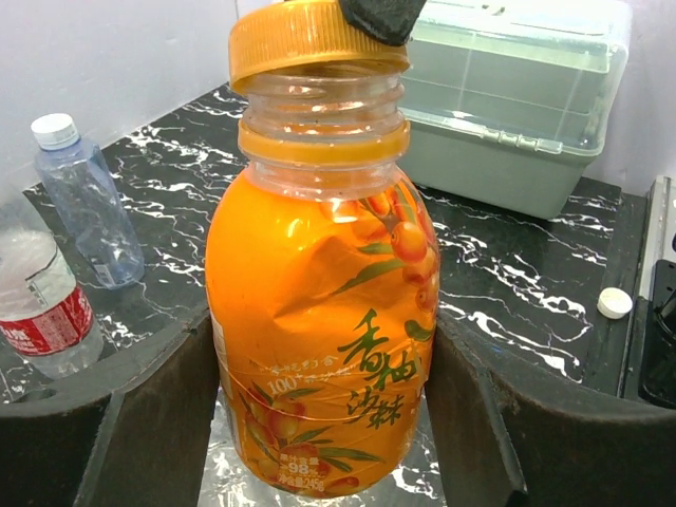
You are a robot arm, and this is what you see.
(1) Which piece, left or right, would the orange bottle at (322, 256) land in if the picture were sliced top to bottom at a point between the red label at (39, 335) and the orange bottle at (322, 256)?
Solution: Right
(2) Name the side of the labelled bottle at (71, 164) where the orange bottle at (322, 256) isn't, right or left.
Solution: Left
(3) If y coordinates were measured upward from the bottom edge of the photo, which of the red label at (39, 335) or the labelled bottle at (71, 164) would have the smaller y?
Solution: The red label
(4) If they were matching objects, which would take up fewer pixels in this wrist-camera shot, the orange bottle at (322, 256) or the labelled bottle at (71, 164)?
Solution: The labelled bottle
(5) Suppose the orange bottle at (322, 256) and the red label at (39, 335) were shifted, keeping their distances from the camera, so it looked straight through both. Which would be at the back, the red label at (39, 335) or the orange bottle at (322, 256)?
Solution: The red label
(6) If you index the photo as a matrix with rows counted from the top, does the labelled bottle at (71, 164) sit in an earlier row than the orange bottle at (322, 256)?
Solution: Yes
